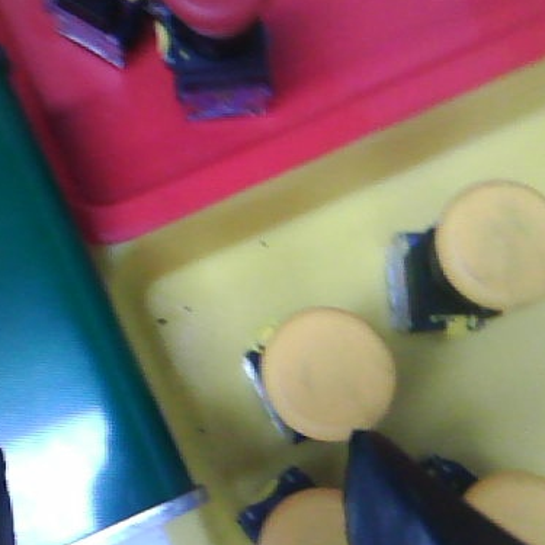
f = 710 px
Image vertical correction to aim the fingers at the red button @ (220, 3): Up
the yellow tray @ (535, 393) left or right of hand: Right
lateral gap from the gripper to the red tray @ (374, 44): 3.1 in right
the red button @ (220, 3) lateral displacement from the gripper axis: 0.4 in right
depth at the yellow tray @ (535, 393): 11.0 in
